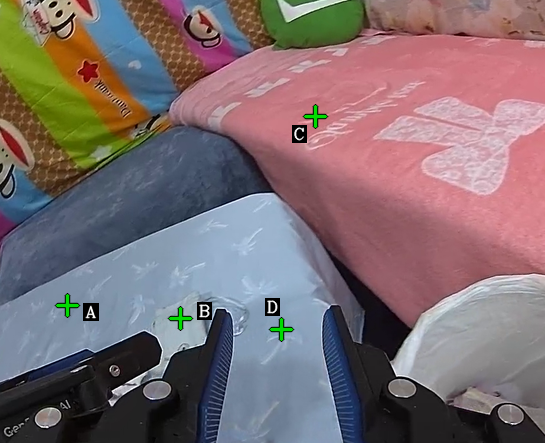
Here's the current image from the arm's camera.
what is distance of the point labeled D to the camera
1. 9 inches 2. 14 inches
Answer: 2.
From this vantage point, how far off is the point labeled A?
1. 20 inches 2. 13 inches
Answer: 1.
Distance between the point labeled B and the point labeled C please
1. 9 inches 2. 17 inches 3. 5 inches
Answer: 2.
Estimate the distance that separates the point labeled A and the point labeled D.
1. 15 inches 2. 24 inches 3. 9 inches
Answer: 1.
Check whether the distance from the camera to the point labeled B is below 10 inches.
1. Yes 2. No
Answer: 2.
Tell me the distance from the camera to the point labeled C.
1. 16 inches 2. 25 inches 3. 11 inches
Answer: 2.
